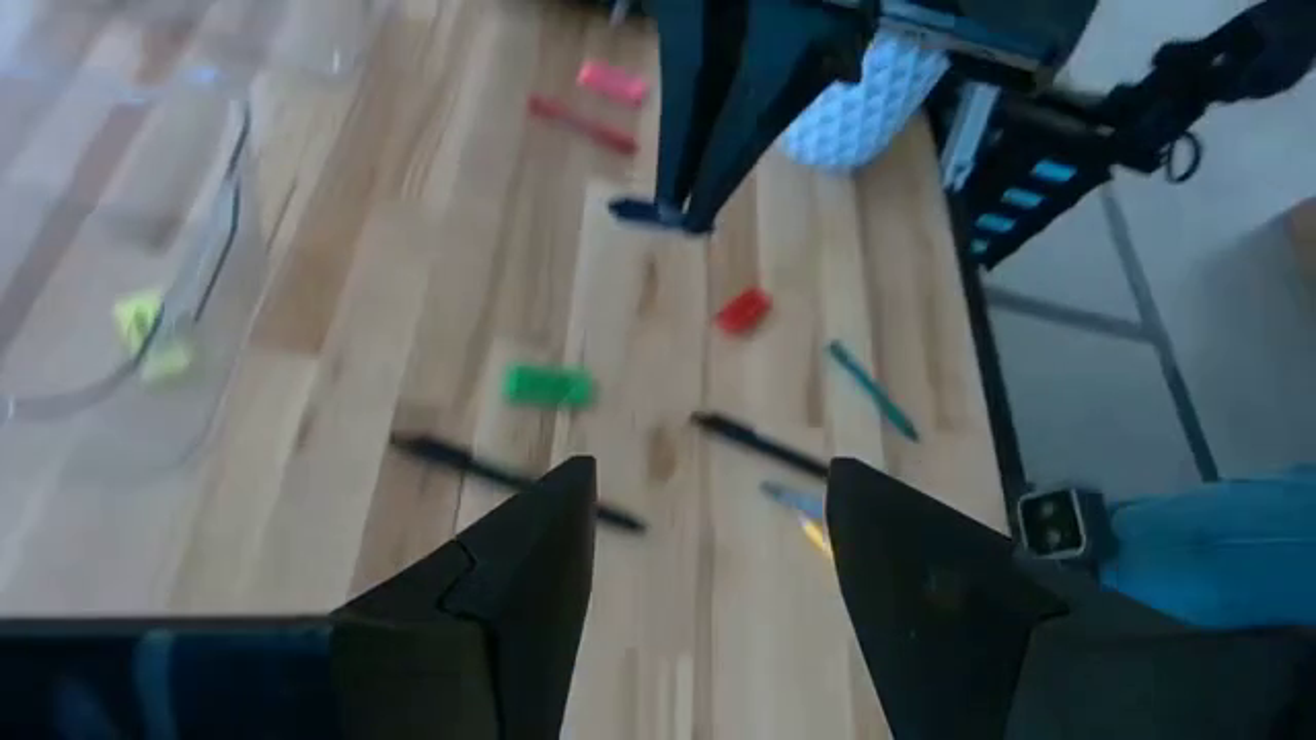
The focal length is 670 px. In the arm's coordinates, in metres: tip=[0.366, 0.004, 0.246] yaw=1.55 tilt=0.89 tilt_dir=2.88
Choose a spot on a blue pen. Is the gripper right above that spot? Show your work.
Blue pen: at (837, 350)
Where the gripper would land: (534, 662)
Offset right in the image ≈ 0.196 m
Offset up in the image ≈ 0.214 m
Image right, in the arm's axes = (cos(yaw), sin(yaw)) = (cos(1.55), sin(1.55)) = (0.021, 1.000)
Image up, in the arm's axes = (-sin(yaw), cos(yaw)) = (-1.000, 0.021)
Move = offset right * image right + offset up * image up = 0.196 * (0.021, 1.000) + 0.214 * (-1.000, 0.021) = (-0.210, 0.200) m
New position = tip + move = (0.366, 0.004) + (-0.210, 0.200) = (0.156, 0.204) m
Distance to move = sqrt((-0.210)^2 + 0.200^2) = 0.290 m
Lined up (within 0.02 m)? 0.290 >= 0.02, so no
